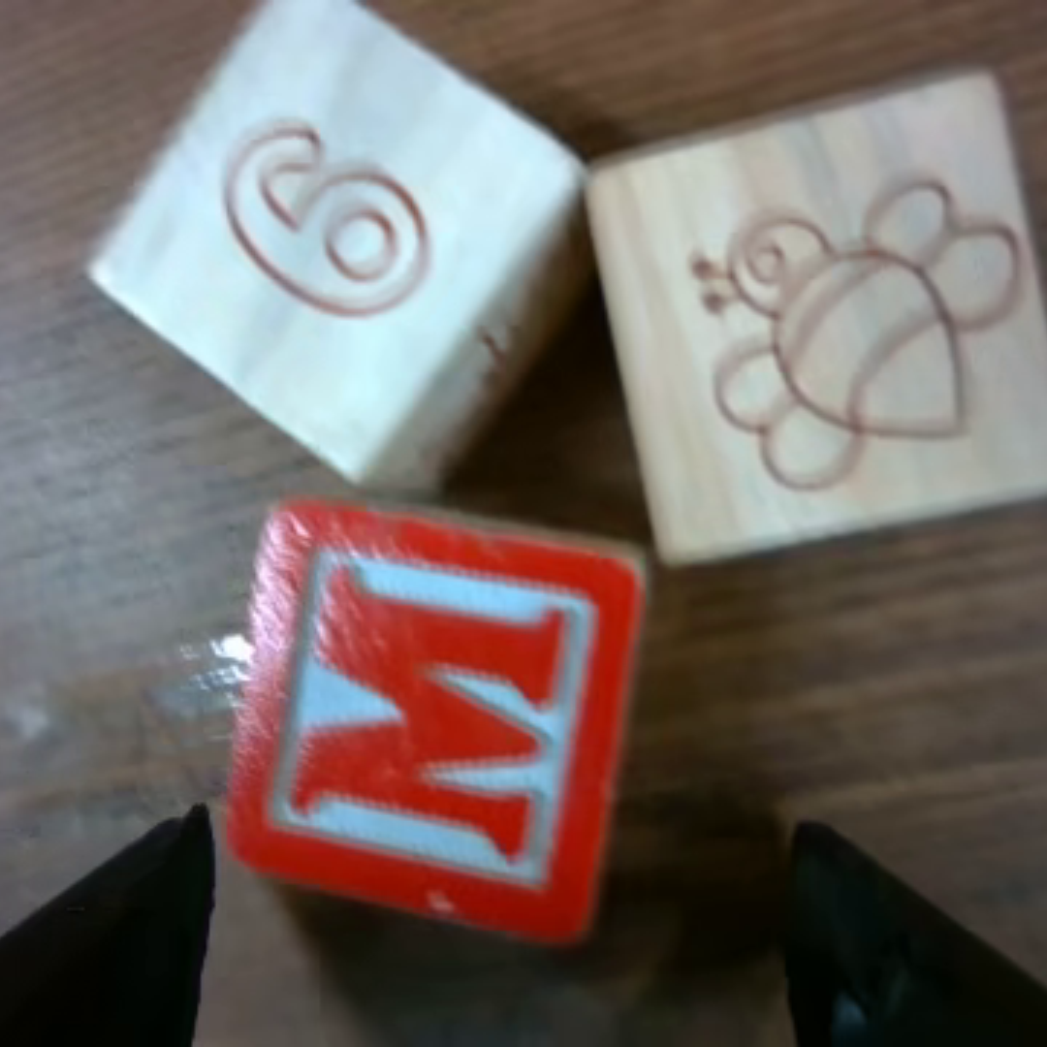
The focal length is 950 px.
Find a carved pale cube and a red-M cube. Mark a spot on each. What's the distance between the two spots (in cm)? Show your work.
Carved pale cube: pixel (347, 248), depth ≈ 7.3 cm
Red-M cube: pixel (443, 626), depth ≈ 7.2 cm
Offset across the image ≈ 3.0 cm
Depth offset = 7.3 - 7.2 = 0.1 cm
Distance = √(offset across the image² + depth offset²) = √(3.0² + 0.1²) = 3.0 cm
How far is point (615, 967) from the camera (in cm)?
10.1
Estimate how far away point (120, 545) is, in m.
0.11
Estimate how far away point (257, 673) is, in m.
0.07
